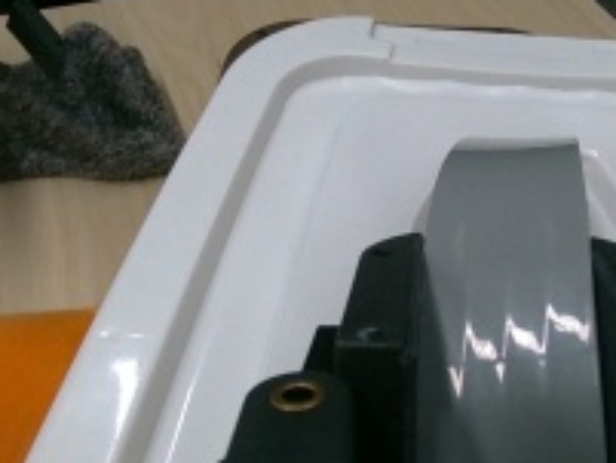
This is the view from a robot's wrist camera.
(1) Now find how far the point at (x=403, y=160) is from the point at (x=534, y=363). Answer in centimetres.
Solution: 9.9 centimetres.
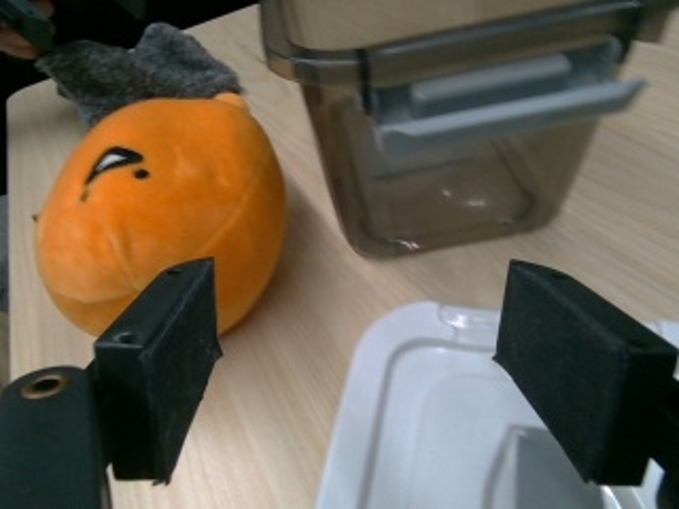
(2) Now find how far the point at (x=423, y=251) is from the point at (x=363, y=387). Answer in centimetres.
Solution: 9.6 centimetres.
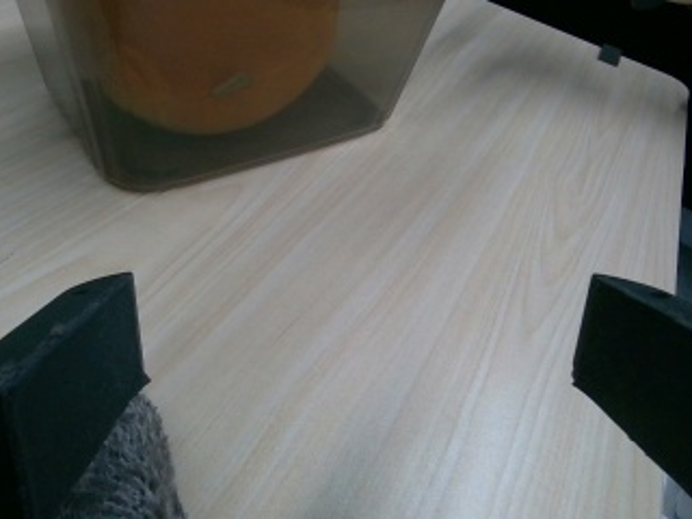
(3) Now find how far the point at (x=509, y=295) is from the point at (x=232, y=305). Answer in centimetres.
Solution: 14.1 centimetres.
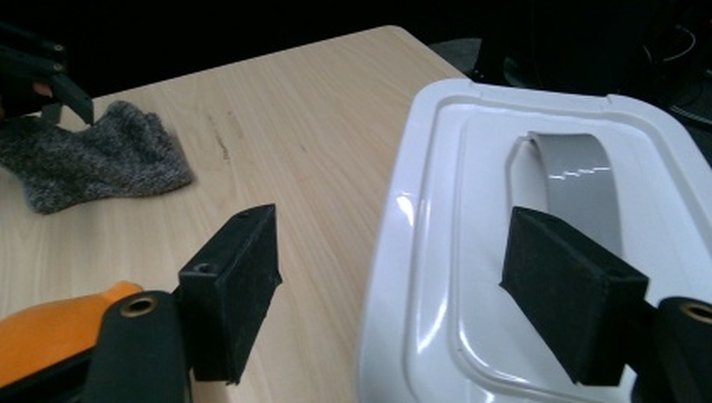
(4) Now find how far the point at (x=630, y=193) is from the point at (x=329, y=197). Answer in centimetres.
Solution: 24.2 centimetres.
